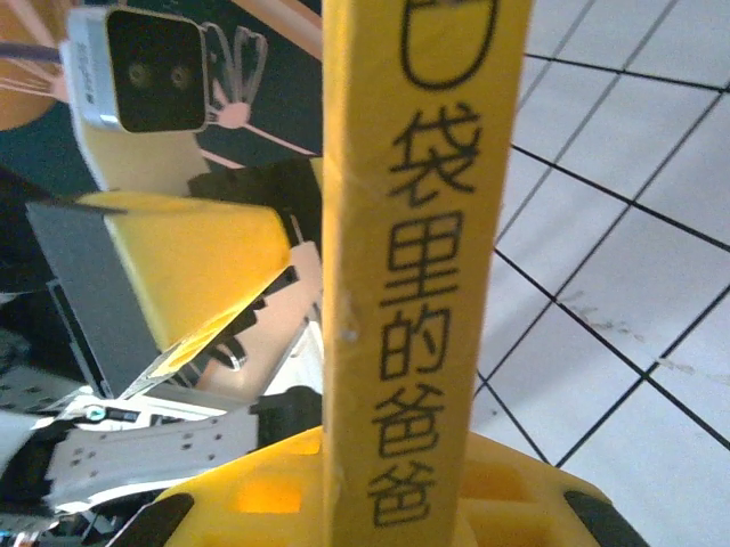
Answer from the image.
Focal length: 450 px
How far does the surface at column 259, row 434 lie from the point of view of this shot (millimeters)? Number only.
417

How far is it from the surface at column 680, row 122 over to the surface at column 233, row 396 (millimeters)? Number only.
709

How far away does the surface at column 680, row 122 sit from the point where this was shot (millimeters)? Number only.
355

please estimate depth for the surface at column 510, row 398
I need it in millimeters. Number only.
397

